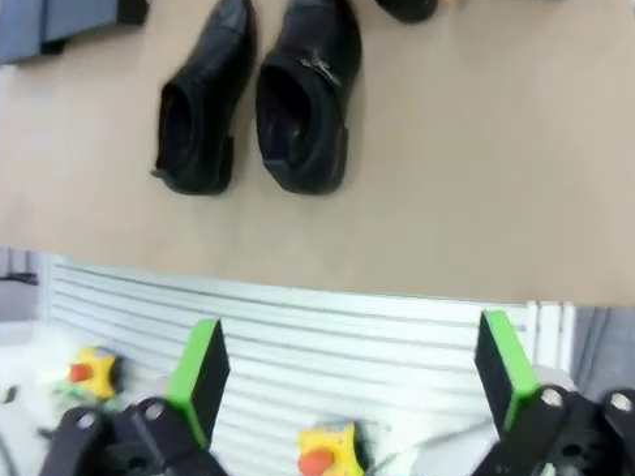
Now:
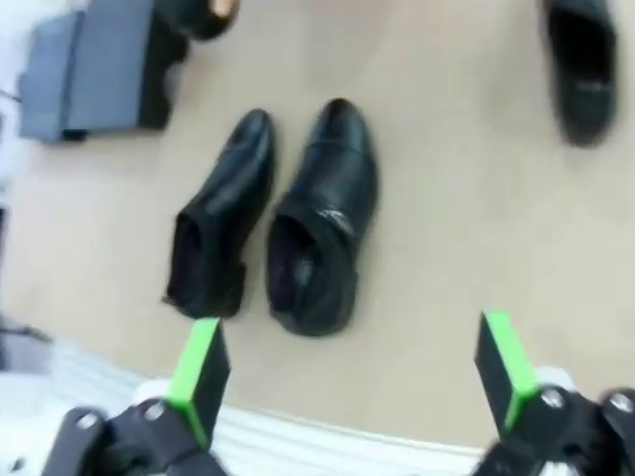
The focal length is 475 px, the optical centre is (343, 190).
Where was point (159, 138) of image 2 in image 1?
[139, 37]
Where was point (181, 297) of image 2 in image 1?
[171, 167]
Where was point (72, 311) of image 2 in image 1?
[60, 221]
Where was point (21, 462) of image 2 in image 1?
[14, 391]
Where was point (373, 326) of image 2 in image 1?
[363, 177]
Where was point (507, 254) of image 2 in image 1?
[489, 96]
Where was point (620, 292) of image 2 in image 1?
[601, 127]
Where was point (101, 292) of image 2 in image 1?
[88, 195]
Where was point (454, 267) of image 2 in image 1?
[438, 113]
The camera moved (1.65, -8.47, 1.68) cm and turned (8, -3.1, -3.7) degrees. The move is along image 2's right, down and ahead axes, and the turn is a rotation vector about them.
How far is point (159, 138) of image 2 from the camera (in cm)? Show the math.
Match in image 1: (139, 37)
Lens distortion: too large to triangulate
Estimated depth ≈ 71.0 cm
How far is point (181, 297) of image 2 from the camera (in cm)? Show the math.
Match in image 1: (171, 167)
Lens distortion: too large to triangulate
Estimated depth ≈ 50.0 cm
